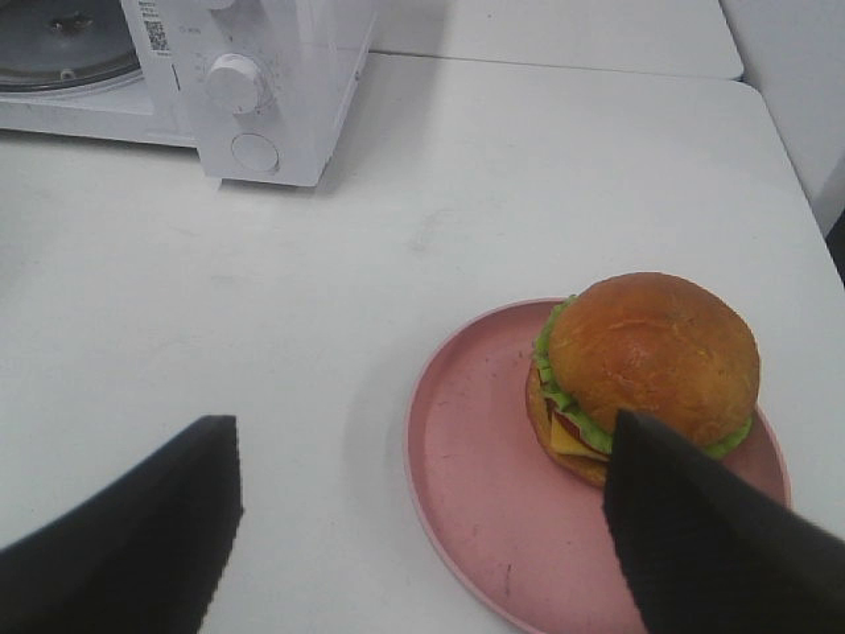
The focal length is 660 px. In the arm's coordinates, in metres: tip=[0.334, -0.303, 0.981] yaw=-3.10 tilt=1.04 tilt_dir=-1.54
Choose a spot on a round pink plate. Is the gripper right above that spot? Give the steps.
Round pink plate: at (475, 451)
Where the gripper would land: below the picture
Error right in the picture ≈ 0.043 m
Error up in the picture ≈ 0.116 m
Picture right, in the arm's axes = (cos(yaw), sin(yaw)) = (cos(-3.10), sin(-3.10)) = (-0.999, -0.042)
Picture up, in the arm's axes = (-sin(yaw), cos(yaw)) = (0.042, -0.999)
Move = error right · picture right + error up · picture up = 0.043 · (-0.999, -0.042) + 0.116 · (0.042, -0.999) = (-0.038, -0.118) m
New position = tip + move = (0.334, -0.303) + (-0.038, -0.118) = (0.296, -0.421) m
Distance to move = √((-0.038)² + (-0.118)²) = 0.124 m
Lined up (within 0.02 m)? 0.124 ≥ 0.02, so no
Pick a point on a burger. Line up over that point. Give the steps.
Burger: at (647, 363)
Where the gripper would land: below the picture
Error right in the picture ≈ 0.115 m
Error up in the picture ≈ 0.117 m
Picture right, in the arm's axes = (cos(yaw), sin(yaw)) = (cos(-3.10), sin(-3.10)) = (-0.999, -0.042)
Picture up, in the arm's axes = (-sin(yaw), cos(yaw)) = (0.042, -0.999)
Move = error right · picture right + error up · picture up = 0.115 · (-0.999, -0.042) + 0.117 · (0.042, -0.999) = (-0.110, -0.122) m
New position = tip + move = (0.334, -0.303) + (-0.110, -0.122) = (0.224, -0.425) m
Distance to move = √((-0.110)² + (-0.122)²) = 0.164 m
Lined up to begin with (within 0.02 m)? 0.164 ≥ 0.02, so no
